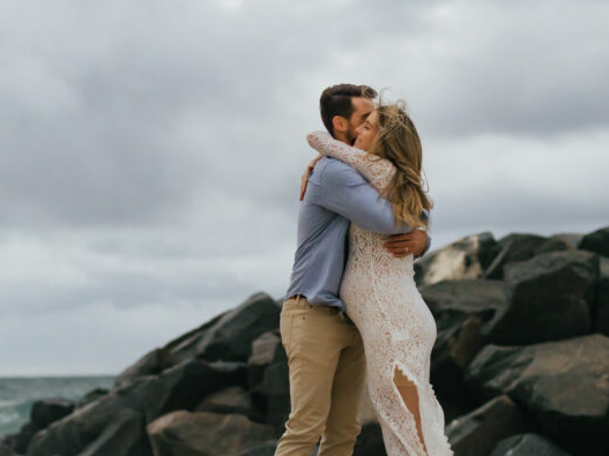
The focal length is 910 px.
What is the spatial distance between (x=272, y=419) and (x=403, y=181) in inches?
289

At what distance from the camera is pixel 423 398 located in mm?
3625

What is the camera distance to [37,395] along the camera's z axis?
45625 mm

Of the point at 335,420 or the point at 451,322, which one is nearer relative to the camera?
the point at 335,420

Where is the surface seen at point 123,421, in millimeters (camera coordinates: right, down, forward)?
(-2322, 2483, 11507)

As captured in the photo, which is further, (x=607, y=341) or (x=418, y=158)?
(x=607, y=341)

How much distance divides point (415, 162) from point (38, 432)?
492 inches

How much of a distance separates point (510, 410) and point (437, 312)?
2.36m

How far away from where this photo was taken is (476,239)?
567 inches

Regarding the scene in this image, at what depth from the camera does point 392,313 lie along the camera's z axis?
11.9 feet

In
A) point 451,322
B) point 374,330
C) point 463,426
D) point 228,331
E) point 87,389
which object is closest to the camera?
point 374,330

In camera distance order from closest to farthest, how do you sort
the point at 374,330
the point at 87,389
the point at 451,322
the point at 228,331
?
the point at 374,330
the point at 451,322
the point at 228,331
the point at 87,389

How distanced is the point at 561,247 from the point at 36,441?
809 cm

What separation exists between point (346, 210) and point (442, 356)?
708cm

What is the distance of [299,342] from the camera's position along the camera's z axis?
369 centimetres

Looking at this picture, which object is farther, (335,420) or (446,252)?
(446,252)

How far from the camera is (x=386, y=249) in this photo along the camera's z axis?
3.68m

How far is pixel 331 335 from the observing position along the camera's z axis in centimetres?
372

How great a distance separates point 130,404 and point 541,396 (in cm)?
607

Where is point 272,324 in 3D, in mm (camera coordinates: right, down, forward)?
(-488, 1447, 13499)

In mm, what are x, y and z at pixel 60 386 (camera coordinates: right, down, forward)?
(-15859, 10299, 58302)

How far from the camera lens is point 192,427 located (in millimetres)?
10178

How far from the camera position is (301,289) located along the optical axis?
3.77 metres
